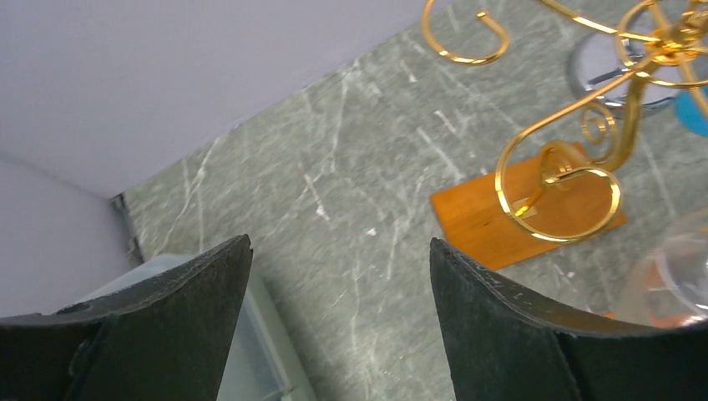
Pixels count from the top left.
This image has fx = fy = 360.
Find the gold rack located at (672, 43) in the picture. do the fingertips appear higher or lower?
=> lower
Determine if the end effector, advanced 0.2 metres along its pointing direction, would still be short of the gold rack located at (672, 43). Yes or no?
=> no
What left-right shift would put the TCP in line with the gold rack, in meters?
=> right by 0.170 metres
